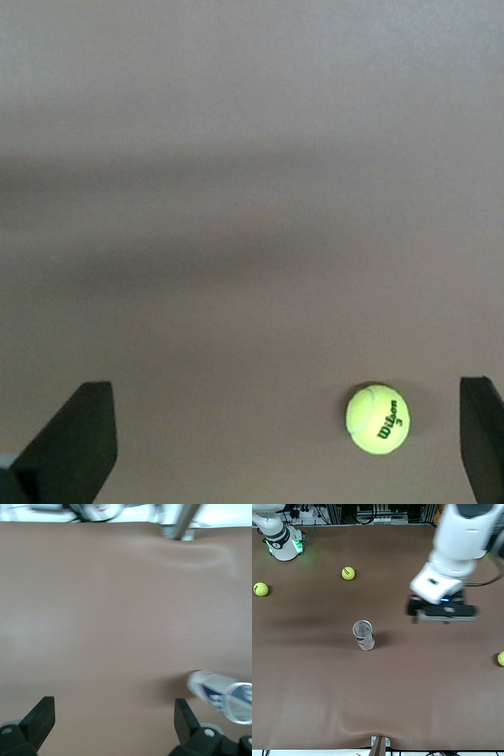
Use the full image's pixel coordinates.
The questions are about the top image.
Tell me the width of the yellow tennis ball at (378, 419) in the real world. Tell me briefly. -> Looks like 69 millimeters.
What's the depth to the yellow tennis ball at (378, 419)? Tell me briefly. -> It's roughly 609 millimeters from the lens.
